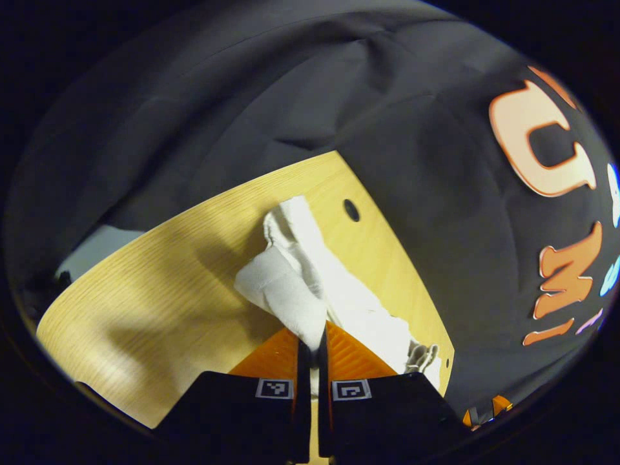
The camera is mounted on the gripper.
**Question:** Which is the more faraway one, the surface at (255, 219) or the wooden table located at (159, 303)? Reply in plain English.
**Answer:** Looks like the surface at (255, 219).

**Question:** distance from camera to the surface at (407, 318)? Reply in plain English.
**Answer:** Around 422 mm.

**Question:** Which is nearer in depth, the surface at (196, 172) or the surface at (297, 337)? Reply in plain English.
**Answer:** The surface at (297, 337), by the look of it.

